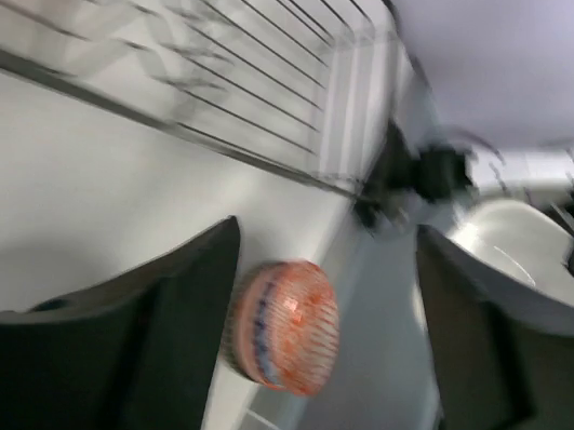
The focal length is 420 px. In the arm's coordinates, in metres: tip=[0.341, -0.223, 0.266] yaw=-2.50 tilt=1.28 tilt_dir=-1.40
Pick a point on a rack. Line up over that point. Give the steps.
Rack: at (251, 49)
Spot straight below the gripper: (30, 232)
Offset right in the image: about 0.187 m
Offset up in the image: about 0.206 m
Image right, in the arm's axes = (cos(yaw), sin(yaw)) = (cos(-2.50), sin(-2.50)) = (-0.801, -0.598)
Image up, in the arm's axes = (-sin(yaw), cos(yaw)) = (0.598, -0.801)
Move = offset right * image right + offset up * image up = 0.187 * (-0.801, -0.598) + 0.206 * (0.598, -0.801) = (-0.027, -0.277) m
Goal = tip + move = (0.341, -0.223) + (-0.027, -0.277) = (0.314, -0.500) m
Distance to move = sqrt((-0.027)^2 + (-0.277)^2) = 0.278 m
Lined up before moving (within 0.02 m)? 0.278 >= 0.02, so no
